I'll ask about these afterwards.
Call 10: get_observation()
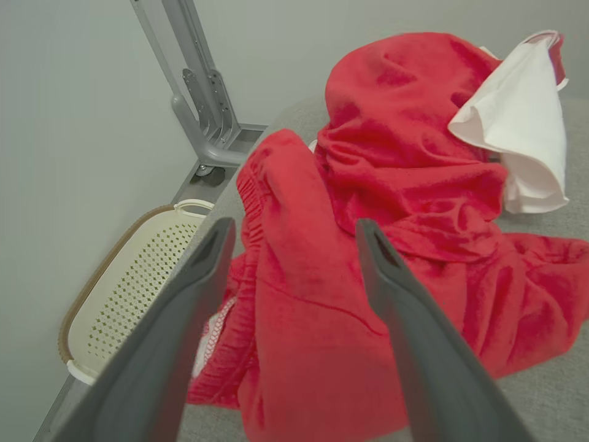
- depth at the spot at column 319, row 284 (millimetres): 120
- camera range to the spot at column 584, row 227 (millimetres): 190
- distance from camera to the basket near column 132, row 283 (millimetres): 535
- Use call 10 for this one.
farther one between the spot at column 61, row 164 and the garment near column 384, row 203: spot at column 61, row 164
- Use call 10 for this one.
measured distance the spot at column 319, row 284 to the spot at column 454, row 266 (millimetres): 72
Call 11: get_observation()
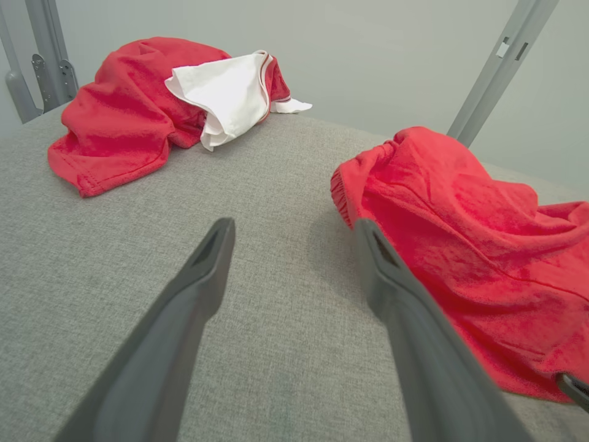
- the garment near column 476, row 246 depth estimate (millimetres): 172
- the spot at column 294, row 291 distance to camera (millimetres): 199
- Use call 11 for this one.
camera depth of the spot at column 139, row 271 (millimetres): 190
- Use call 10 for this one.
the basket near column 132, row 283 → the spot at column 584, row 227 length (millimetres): 598
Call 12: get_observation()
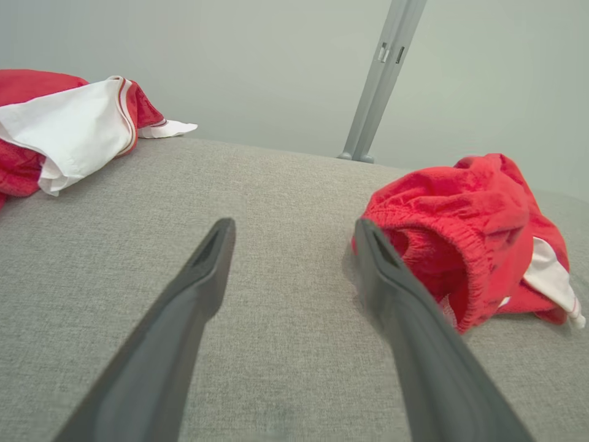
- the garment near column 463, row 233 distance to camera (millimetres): 171
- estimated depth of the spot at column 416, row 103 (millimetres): 726
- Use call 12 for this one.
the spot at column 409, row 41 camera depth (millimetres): 634
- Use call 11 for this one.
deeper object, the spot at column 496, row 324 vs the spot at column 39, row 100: spot at column 39, row 100
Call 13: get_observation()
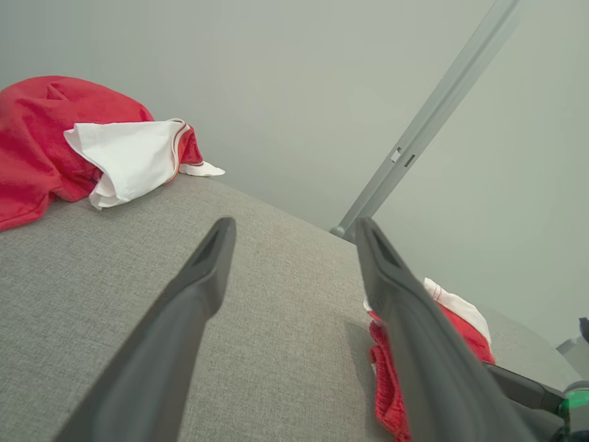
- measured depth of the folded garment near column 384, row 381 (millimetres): 255
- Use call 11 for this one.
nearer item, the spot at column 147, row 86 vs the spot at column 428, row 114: spot at column 147, row 86
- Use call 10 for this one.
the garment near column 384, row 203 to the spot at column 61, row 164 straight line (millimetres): 471
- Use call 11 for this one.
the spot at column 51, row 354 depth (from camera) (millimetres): 151
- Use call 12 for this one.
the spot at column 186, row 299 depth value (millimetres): 73
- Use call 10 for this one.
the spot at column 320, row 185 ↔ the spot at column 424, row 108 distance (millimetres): 84
